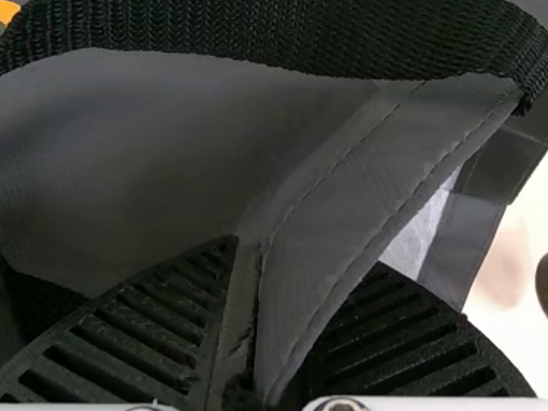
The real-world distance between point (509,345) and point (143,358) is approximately 40 centimetres.
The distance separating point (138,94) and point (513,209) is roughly 36 centimetres.
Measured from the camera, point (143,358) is 9 centimetres away.
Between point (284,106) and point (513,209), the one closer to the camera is point (284,106).
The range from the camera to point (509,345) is 43 centimetres.
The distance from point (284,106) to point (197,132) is 3 centimetres.
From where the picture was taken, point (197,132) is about 22 centimetres away.
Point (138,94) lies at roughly 23 centimetres from the camera.
